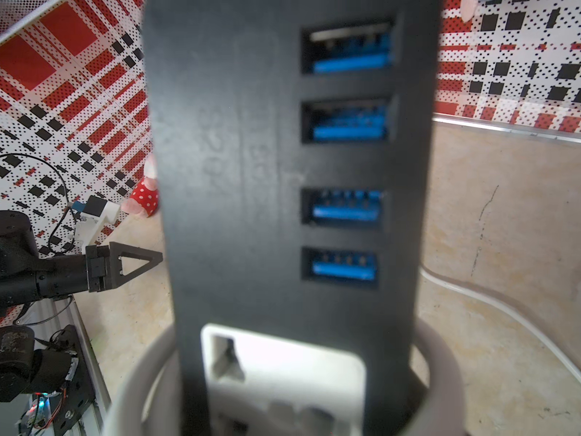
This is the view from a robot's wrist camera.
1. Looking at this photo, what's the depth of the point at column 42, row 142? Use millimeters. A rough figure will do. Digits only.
577
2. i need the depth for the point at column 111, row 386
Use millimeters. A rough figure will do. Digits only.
437
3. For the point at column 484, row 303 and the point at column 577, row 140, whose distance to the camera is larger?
point at column 577, row 140
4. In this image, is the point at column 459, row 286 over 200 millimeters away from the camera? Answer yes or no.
yes
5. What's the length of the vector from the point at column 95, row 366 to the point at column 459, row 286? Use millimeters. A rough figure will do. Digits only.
632
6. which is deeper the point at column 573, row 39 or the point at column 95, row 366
point at column 95, row 366
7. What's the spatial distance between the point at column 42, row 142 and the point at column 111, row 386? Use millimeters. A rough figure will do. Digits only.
534
